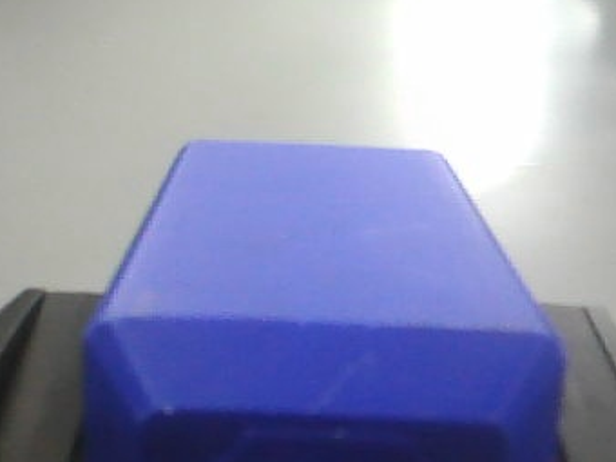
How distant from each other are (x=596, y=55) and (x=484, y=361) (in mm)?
2443

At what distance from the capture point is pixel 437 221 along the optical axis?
0.336ft

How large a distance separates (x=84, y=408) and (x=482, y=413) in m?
0.036

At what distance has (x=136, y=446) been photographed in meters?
0.075

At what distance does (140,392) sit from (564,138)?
2.051m

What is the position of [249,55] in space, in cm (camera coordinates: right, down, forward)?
(-16.3, -48.9, 246.7)

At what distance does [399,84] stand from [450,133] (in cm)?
27.3

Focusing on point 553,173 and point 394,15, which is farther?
point 394,15

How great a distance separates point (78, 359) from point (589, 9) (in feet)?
8.911

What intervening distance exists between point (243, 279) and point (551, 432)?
0.103 feet

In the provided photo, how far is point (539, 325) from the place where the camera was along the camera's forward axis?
0.273 ft

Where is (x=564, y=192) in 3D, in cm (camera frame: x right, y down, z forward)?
(52.5, -7.9, 185.9)

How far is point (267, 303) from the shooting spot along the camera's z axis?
0.278ft

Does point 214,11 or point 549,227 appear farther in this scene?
point 214,11

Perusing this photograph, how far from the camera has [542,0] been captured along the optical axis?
8.783 feet

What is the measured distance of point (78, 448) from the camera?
3.45 inches

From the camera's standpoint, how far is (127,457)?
0.076 m

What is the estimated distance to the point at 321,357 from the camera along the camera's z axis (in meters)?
0.079

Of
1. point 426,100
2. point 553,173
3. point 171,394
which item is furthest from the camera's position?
point 426,100

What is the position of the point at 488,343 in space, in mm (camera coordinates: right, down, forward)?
(16, 10, 81)

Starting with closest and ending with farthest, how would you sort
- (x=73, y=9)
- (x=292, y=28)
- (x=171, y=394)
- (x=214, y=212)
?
(x=171, y=394)
(x=214, y=212)
(x=292, y=28)
(x=73, y=9)

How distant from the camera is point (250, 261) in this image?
9.2cm
